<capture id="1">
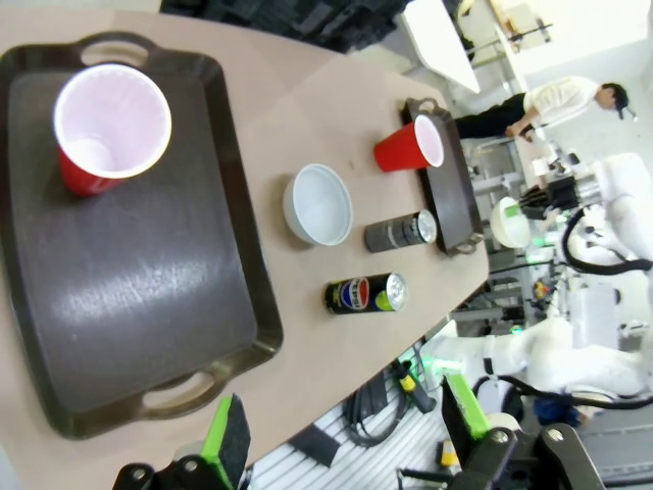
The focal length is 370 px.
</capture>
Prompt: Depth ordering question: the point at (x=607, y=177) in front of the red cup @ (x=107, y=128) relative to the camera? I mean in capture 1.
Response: Nope.

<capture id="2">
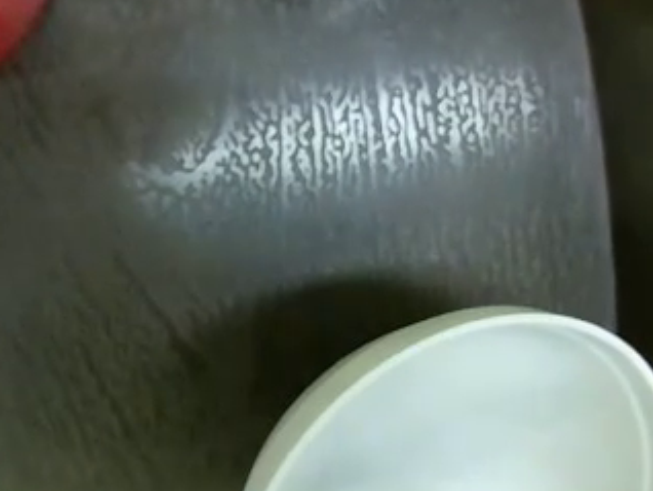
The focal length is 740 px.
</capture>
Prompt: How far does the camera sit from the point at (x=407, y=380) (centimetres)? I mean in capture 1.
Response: 84.7 centimeters.

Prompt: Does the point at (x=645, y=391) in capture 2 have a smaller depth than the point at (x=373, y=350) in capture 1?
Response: Yep.

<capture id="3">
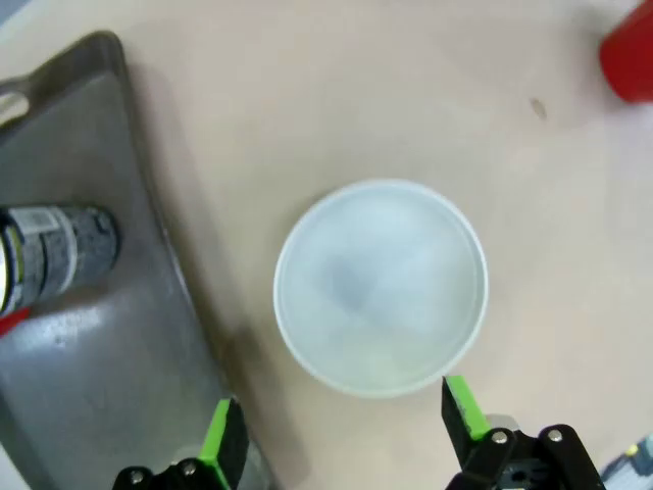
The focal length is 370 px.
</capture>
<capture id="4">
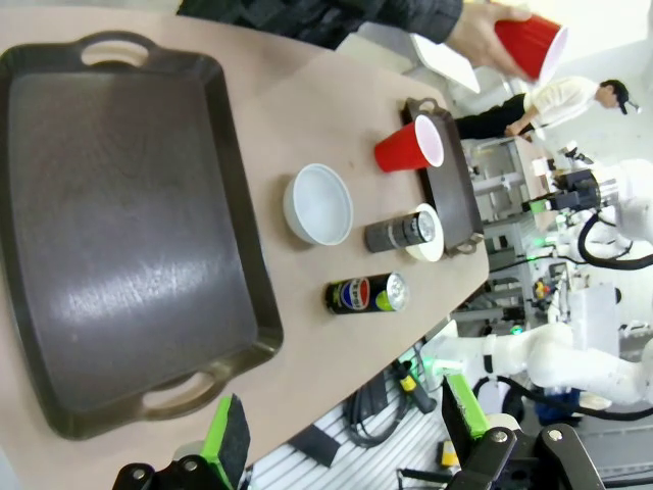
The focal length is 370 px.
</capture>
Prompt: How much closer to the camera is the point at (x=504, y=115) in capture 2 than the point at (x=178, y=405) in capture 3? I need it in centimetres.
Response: 5.2 centimeters.

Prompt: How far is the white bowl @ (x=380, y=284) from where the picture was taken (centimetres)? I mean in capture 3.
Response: 23.3 centimeters.

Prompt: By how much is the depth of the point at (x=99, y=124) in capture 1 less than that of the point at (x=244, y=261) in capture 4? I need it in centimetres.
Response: 14.1 centimeters.

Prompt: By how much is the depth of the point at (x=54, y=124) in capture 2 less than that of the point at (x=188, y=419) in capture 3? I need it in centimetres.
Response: 7.8 centimeters.

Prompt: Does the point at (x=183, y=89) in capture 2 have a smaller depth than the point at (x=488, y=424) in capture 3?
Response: Nope.

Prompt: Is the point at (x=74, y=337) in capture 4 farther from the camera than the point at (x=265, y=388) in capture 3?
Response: Yep.

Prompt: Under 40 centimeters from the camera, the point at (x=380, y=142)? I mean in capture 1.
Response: Nope.

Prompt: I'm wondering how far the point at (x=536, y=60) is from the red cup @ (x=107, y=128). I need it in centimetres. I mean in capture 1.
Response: 363.6 centimeters.

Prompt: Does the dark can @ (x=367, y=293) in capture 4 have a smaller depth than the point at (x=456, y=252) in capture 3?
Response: Nope.

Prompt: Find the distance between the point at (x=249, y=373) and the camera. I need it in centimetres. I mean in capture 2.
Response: 18.4 centimeters.

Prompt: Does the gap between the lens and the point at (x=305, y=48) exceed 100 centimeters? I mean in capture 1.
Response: Nope.

